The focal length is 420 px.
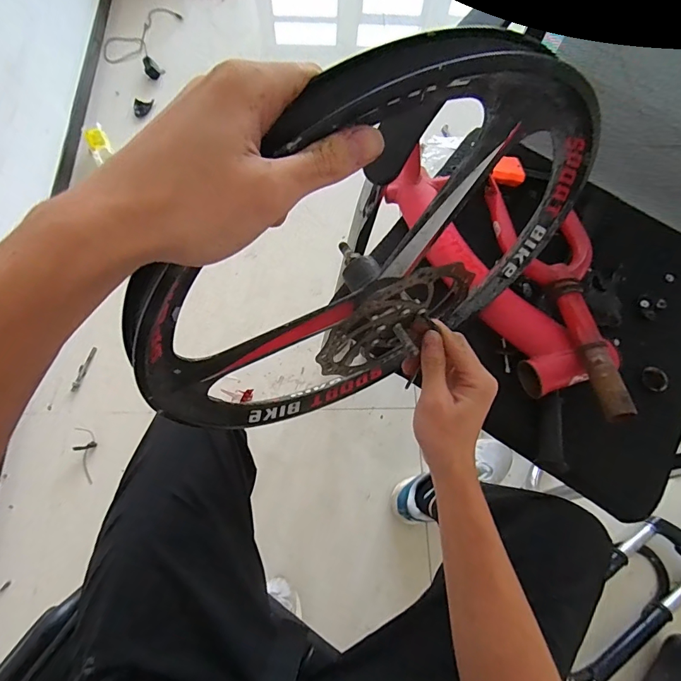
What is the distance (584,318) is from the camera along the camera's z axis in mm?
491

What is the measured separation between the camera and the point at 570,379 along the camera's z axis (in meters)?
0.495

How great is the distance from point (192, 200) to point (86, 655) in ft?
1.438

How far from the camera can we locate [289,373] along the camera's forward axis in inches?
39.41

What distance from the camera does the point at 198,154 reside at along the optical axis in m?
0.166

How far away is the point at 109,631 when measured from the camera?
1.262 ft

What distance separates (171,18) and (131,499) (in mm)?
1573

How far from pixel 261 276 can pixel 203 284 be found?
0.482 feet

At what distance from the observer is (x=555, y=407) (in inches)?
20.34

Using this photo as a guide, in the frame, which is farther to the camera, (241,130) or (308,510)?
(308,510)

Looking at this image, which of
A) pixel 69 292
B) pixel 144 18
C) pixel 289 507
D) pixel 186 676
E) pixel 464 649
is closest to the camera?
pixel 69 292

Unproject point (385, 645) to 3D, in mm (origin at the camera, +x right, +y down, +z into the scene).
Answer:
(47, 314, 431)

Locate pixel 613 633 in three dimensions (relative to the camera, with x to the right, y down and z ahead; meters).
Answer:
(0.539, 0.580, 0.827)

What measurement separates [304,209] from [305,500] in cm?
71.7

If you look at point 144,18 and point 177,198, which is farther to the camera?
point 144,18

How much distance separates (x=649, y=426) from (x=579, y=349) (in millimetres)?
176

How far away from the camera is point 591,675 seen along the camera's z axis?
80.4 cm

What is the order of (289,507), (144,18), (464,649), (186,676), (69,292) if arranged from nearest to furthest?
(69,292)
(464,649)
(186,676)
(289,507)
(144,18)

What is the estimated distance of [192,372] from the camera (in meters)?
0.332

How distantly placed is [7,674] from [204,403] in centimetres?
38.4

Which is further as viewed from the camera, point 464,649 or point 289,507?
point 289,507

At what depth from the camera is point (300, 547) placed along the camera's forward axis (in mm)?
874

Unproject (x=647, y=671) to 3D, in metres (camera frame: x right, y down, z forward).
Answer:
(0.592, 0.637, 0.805)
